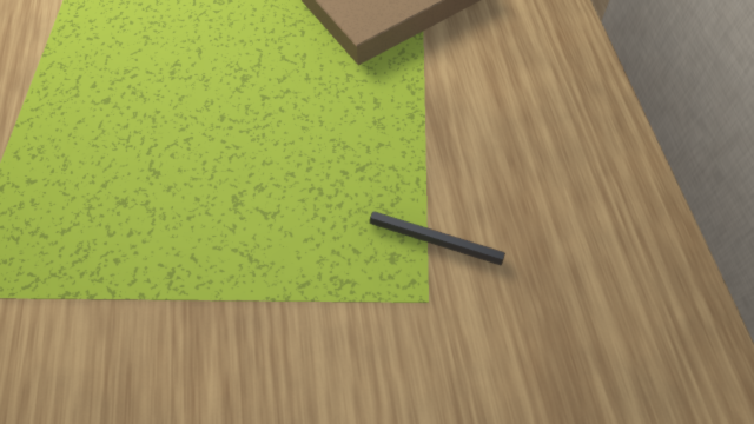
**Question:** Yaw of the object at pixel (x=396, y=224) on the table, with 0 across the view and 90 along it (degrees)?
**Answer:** 21

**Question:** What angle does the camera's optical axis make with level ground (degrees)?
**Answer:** 61

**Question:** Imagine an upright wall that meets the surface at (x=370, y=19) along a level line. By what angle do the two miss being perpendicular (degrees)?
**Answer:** 0

